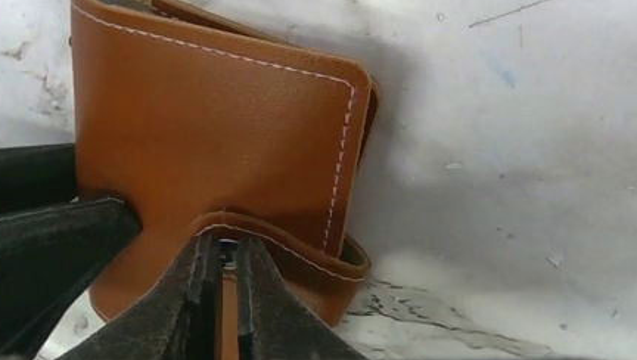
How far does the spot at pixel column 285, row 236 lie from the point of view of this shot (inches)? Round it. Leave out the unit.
6
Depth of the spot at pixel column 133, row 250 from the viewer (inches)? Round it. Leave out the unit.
7
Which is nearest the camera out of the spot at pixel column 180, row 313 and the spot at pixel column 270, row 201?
spot at pixel column 180, row 313
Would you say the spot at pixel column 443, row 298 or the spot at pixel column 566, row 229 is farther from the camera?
spot at pixel column 443, row 298
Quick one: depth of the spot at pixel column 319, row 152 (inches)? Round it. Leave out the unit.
5
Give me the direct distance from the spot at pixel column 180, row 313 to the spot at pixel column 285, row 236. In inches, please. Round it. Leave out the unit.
2
